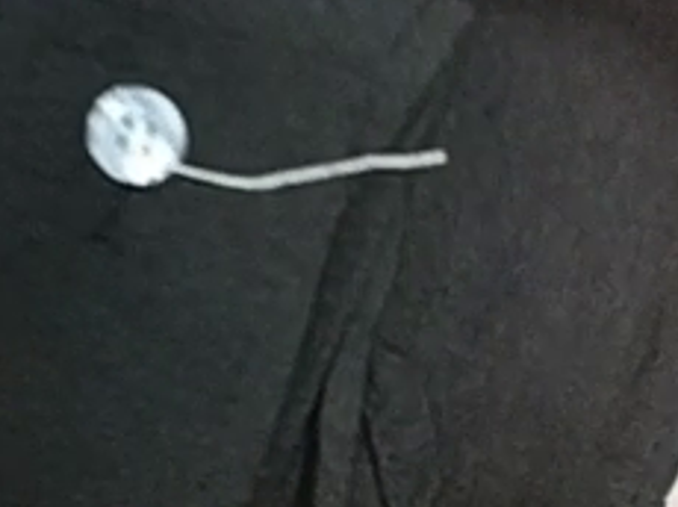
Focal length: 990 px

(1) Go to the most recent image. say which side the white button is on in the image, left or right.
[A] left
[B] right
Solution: [A]
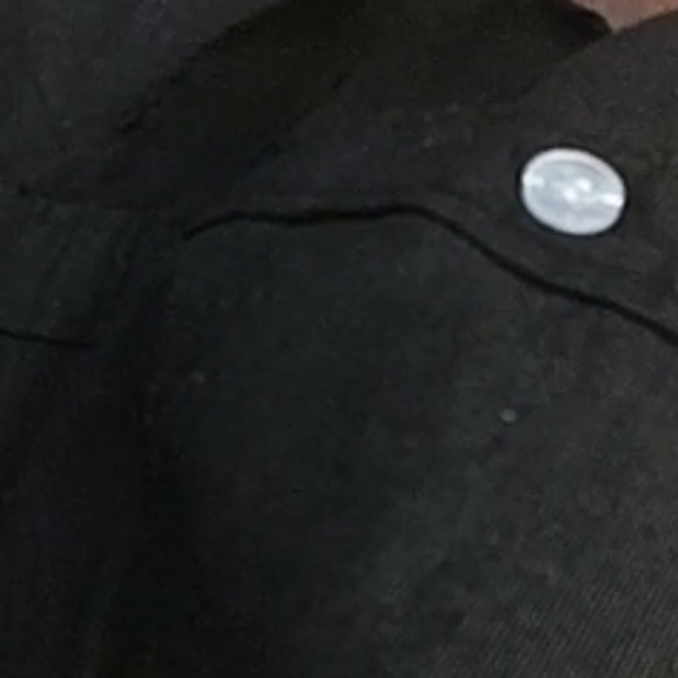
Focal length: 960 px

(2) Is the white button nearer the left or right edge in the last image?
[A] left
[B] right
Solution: [B]
